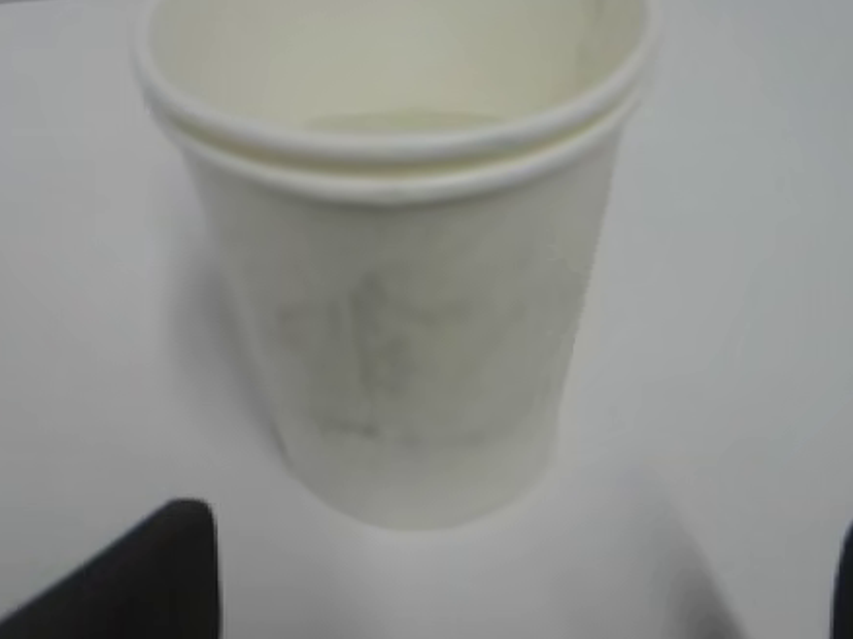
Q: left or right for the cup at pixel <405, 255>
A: left
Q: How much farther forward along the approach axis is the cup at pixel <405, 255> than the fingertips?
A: about 0.2 in
